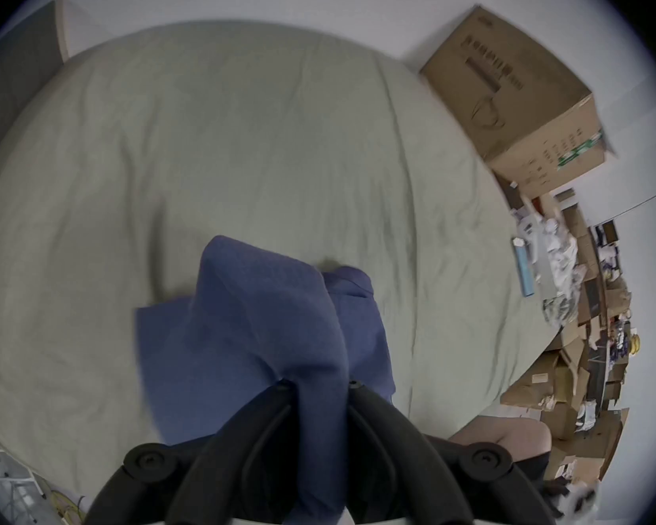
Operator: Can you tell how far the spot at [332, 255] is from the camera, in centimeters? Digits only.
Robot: 24.9
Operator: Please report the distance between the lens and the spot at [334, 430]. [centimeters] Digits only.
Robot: 7.0
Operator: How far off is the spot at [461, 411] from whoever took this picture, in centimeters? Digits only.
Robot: 25.8
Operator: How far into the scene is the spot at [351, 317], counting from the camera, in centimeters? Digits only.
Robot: 20.7
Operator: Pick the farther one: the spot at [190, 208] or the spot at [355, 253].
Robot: spot at [355, 253]
